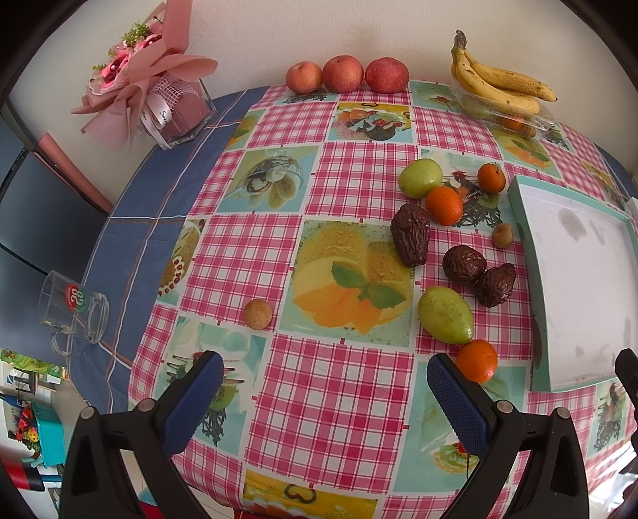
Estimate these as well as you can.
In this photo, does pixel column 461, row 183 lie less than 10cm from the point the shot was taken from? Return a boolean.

False

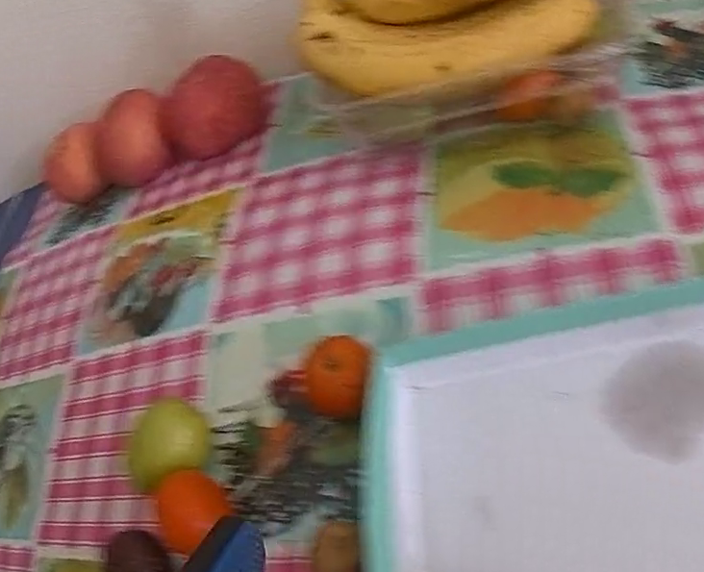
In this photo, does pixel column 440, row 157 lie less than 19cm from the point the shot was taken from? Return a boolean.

False

